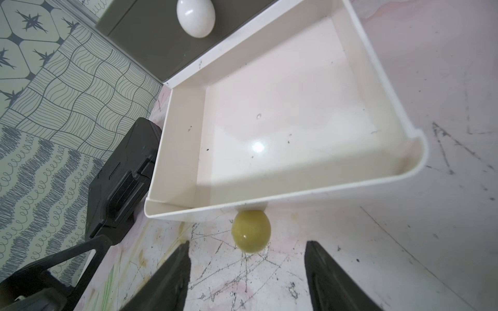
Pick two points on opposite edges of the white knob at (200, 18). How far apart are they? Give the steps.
Physical span ≈ 2.8 cm
Edge pixels: (178, 18), (214, 18)
Span in pixels = 214 − 178 = 36 px
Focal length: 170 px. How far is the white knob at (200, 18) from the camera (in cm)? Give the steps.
Distance = focal length × physical span / span in pixels = 170 × 2.8 / 36 = 13.2 cm
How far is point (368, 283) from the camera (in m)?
0.15
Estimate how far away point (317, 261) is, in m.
0.08
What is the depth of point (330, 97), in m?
0.16
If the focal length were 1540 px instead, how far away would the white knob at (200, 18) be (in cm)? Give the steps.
Distance = focal length × physical span / span in pixels = 1540 × 2.8 / 36 = 119.8 cm
